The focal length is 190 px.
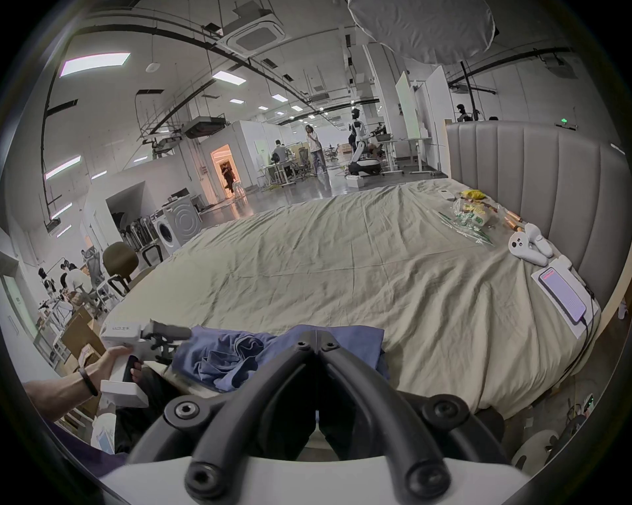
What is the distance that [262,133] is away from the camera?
21.940 feet

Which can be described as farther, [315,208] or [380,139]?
[380,139]

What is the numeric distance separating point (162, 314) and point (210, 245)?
21.44 inches

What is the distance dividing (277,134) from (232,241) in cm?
753.6

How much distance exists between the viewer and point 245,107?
5.804 m

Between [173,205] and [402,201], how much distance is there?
293.2 cm

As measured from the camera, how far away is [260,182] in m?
6.822

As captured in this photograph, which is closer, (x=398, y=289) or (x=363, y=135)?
(x=398, y=289)

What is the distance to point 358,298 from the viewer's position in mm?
383

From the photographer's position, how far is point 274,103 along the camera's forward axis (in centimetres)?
588.6

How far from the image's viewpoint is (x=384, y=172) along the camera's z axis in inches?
144.24

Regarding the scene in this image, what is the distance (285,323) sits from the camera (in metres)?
0.374

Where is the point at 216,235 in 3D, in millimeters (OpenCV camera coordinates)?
(-655, -112, 1122)

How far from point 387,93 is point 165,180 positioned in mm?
8268

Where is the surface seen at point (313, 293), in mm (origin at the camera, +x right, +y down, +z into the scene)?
(-5, 97, 431)

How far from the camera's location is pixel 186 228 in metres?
2.442

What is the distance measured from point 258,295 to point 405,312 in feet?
1.184

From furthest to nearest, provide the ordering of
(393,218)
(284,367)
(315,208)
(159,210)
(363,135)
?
(363,135), (159,210), (315,208), (393,218), (284,367)

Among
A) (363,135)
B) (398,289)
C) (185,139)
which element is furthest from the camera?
(185,139)

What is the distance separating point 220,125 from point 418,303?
27.199 ft

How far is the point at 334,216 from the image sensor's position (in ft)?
2.659

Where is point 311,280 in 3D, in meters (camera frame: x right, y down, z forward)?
(-0.011, 0.071, 0.477)

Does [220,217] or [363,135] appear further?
[220,217]
